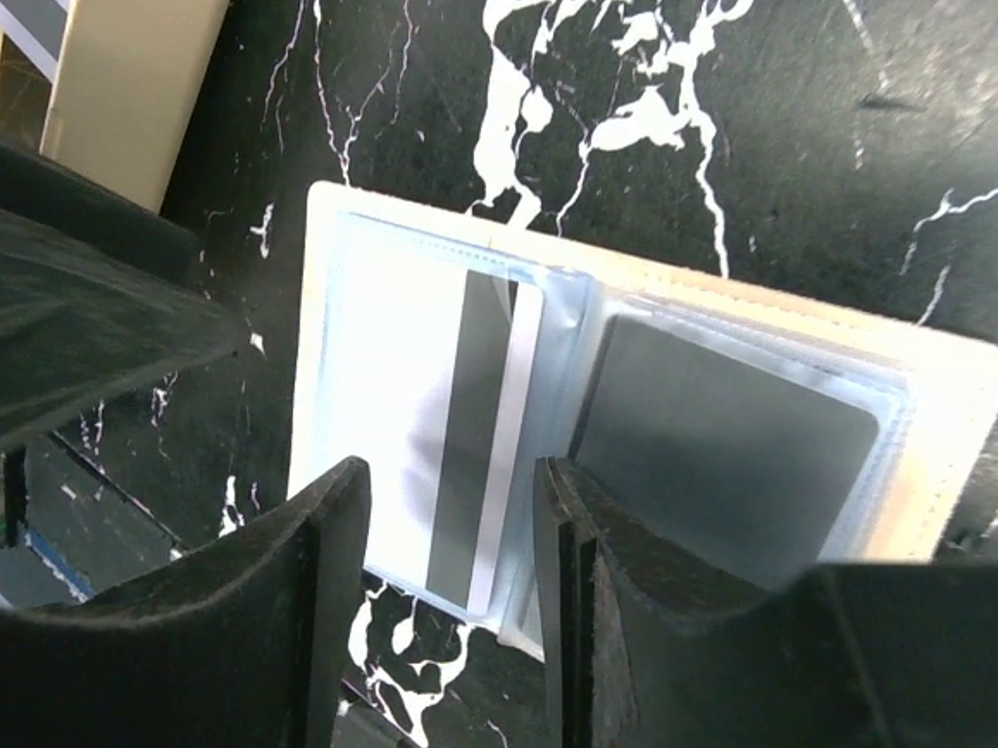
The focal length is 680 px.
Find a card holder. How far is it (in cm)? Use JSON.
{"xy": [783, 430], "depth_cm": 12.5}
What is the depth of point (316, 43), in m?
0.17
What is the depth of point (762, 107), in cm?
12.2
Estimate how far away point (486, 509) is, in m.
0.16
